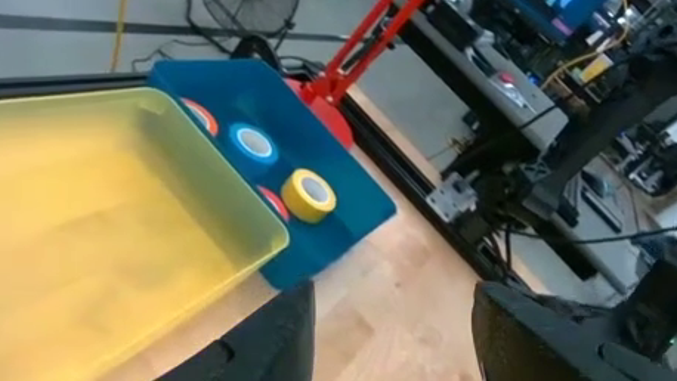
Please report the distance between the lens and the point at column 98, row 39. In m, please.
2.01 metres
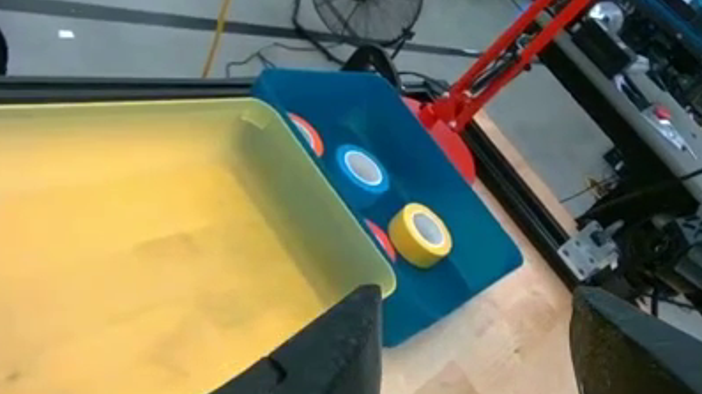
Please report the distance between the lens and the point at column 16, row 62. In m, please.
1.61 metres
